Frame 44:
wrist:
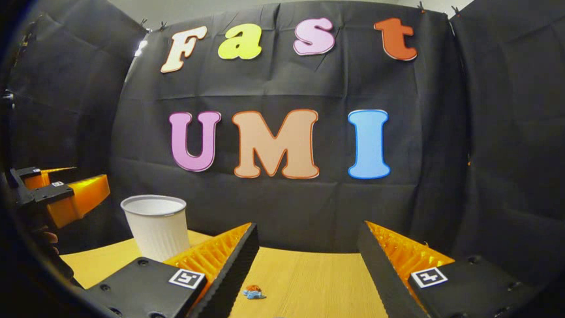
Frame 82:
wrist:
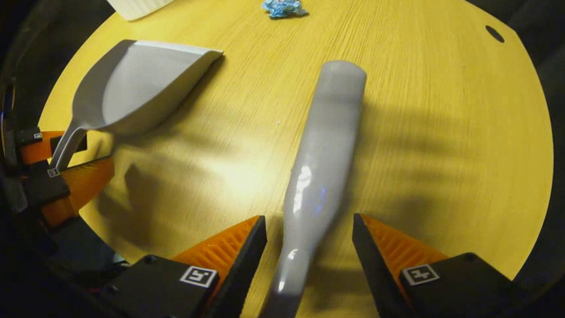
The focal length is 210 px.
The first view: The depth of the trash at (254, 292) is 43.7 cm.
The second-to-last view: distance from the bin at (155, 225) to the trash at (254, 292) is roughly 30.3 cm
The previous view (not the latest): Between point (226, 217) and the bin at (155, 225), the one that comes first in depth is the bin at (155, 225).
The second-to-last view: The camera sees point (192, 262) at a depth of 9.2 cm.
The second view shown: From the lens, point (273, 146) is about 17.5 cm away.
